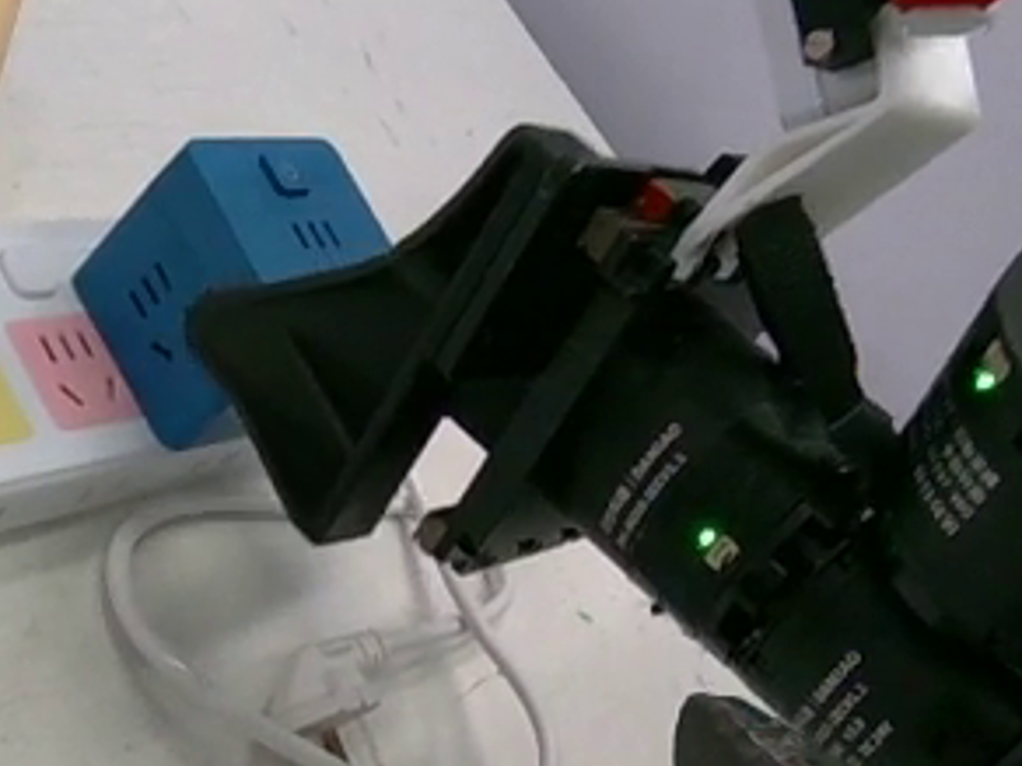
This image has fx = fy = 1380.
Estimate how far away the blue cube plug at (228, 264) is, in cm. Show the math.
Actual size ≈ 8.5 cm
Opposite edges: (130, 383), (329, 144)
Size in pixels = sqrt((329 - 130)^2 + (383 - 144)^2) = 311 px
Depth = focal length * actual size / size in pixels = 1380 * 8.5 / 311 = 37.7 cm
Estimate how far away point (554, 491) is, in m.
0.30
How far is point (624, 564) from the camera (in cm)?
29.2
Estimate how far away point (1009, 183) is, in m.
0.67
